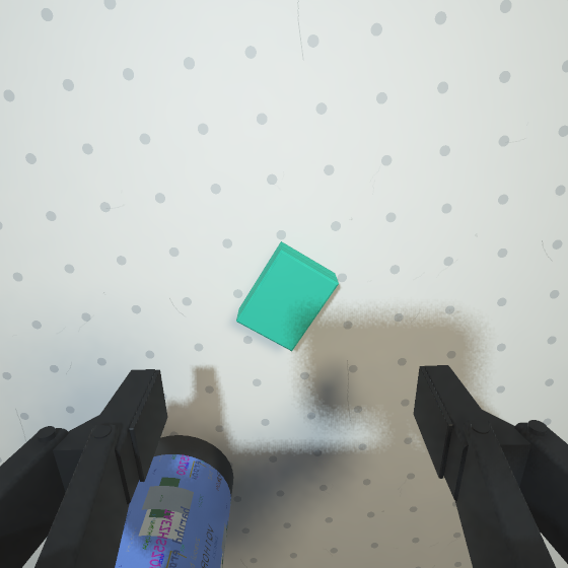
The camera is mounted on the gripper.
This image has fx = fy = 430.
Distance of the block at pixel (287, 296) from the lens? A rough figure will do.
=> 19cm from the camera.
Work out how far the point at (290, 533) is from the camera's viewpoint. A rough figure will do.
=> The point at (290, 533) sits about 27cm away.
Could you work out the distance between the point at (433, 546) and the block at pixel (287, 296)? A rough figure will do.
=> My estimate is 20cm.
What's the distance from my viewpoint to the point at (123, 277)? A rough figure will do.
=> Its depth is about 21cm.
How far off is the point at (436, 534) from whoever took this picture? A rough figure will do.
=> 27cm.
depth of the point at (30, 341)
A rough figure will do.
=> It's roughly 22cm from the lens.
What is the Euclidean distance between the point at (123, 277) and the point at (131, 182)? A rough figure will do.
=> About 5cm, straight-line.
